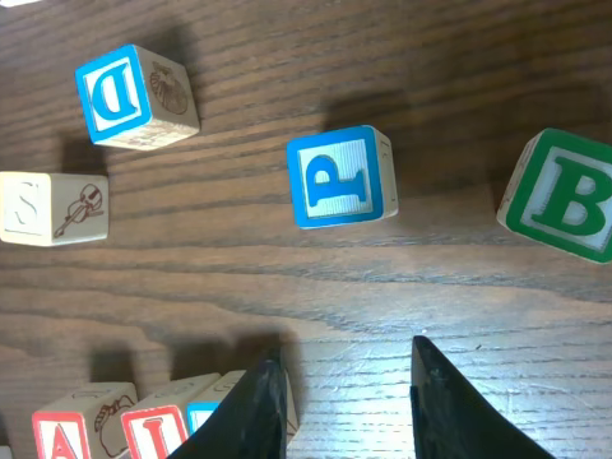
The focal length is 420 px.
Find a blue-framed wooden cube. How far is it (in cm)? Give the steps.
Position in the image: (134, 89)
Edge pixels: (84, 111), (189, 84)
Span in the image = sqrt((189 - 84)^2 + (111 - 84)^2) = 108 px
Real span: about 4.1 cm
Distance from the camera = focal length * real span / span in the image = 420 * 4.1 / 108 = 15.9 cm
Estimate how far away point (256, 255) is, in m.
0.17
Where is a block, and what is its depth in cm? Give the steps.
Position in the image: (579, 185)
Edge pixels: (557, 248), (596, 142)
Span in the image = sqrt((596 - 557)^2 + (248 - 142)^2) = 113 px
Real span: about 3.0 cm
Distance from the camera = focal length * real span / span in the image = 420 * 3.0 / 113 = 11.2 cm
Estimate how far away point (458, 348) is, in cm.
15.3
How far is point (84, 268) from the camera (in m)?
0.20
